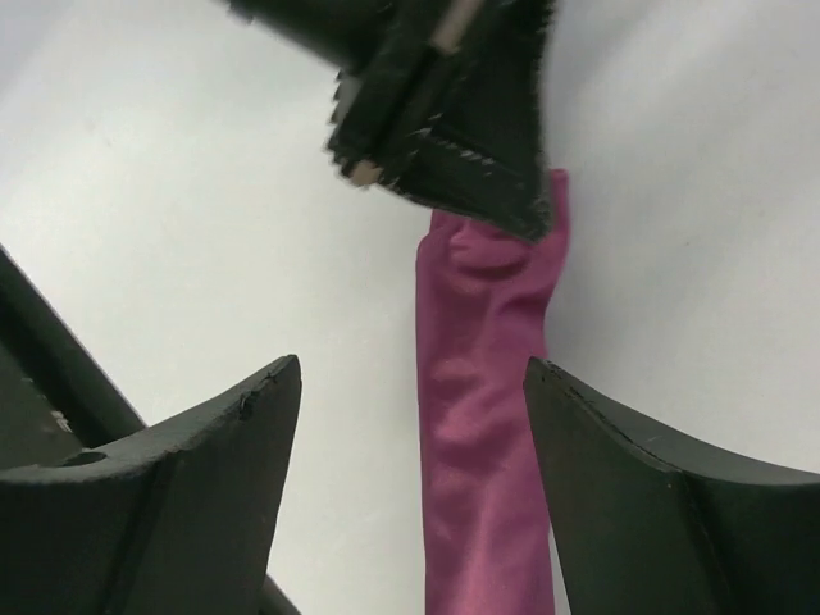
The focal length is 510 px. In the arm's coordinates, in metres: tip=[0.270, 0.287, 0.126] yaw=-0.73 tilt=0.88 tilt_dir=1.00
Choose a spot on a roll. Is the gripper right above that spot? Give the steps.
Roll: pixel (481, 449)
Going straight down, the gripper lands at: (447, 335)
Error right in the picture ≈ 0.016 m
Error up in the picture ≈ -0.052 m
Picture right, in the arm's axes = (cos(yaw), sin(yaw)) = (cos(-0.73), sin(-0.73)) = (0.745, -0.667)
Picture up, in the arm's axes = (-sin(yaw), cos(yaw)) = (0.667, 0.745)
Move = error right × picture right + error up × picture up = 0.016 × (0.745, -0.667) + (-0.052) × (0.667, 0.745) = (-0.023, -0.049) m
Goal = tip + move = (0.270, 0.287) + (-0.023, -0.049) = (0.247, 0.238) m
Distance to move = √((-0.023)² + (-0.049)²) = 0.054 m
Lined up (within 0.02 m)? 0.054 ≥ 0.02, so no
